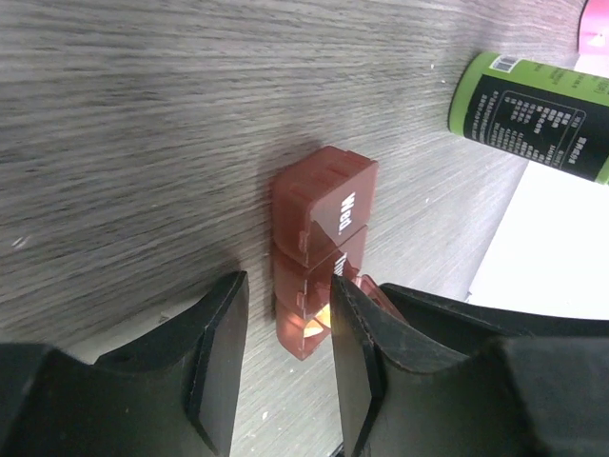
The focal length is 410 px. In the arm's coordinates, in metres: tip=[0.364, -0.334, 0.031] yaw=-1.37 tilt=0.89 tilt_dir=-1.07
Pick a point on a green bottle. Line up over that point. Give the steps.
Green bottle: pixel (606, 129)
Going straight down, the gripper lands at: (285, 280)
Gap right in the picture ≈ 0.155 m
Gap up in the picture ≈ 0.027 m
Picture right, in the arm's axes = (cos(yaw), sin(yaw)) = (cos(-1.37), sin(-1.37)) = (0.199, -0.980)
Picture up, in the arm's axes = (-sin(yaw), cos(yaw)) = (0.980, 0.199)
Move = gap right · picture right + gap up · picture up = 0.155 · (0.199, -0.980) + 0.027 · (0.980, 0.199) = (0.057, -0.147) m
Goal = tip + move = (0.364, -0.334) + (0.057, -0.147) = (0.421, -0.481) m
Length of the move = √(0.057² + (-0.147)²) = 0.158 m
Lined up already (within 0.02 m)? 0.158 ≥ 0.02, so no
